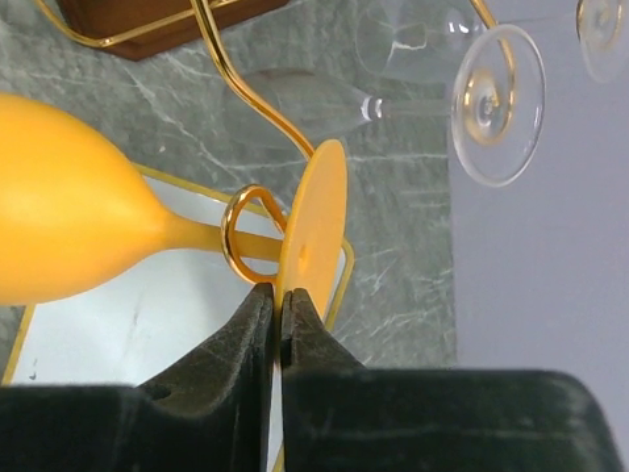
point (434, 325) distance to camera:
72.1 centimetres
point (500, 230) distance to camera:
63.2 centimetres
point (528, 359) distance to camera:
66.0 centimetres
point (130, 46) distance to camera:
37.5 centimetres
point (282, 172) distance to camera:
50.1 centimetres
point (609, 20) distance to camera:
29.8 centimetres
